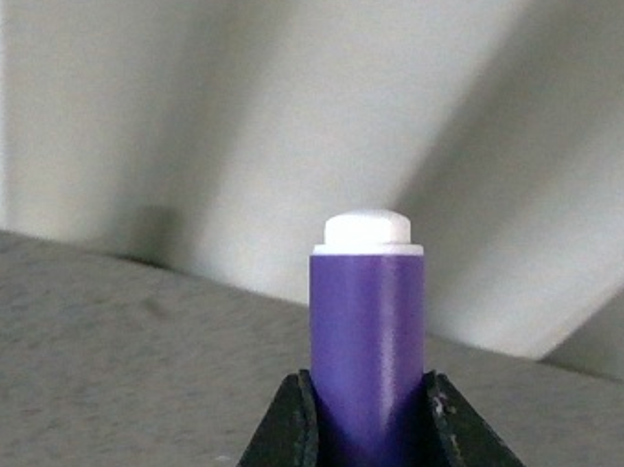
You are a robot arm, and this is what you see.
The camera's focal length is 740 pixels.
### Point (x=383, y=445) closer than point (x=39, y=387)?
Yes

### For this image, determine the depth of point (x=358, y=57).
About 28.4 centimetres from the camera.

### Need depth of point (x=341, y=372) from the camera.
Estimated at 9.2 centimetres.

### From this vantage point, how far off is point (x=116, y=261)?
38.4 centimetres.

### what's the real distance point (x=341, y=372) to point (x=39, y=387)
27.3 centimetres or so.

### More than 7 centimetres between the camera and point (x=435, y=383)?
Yes

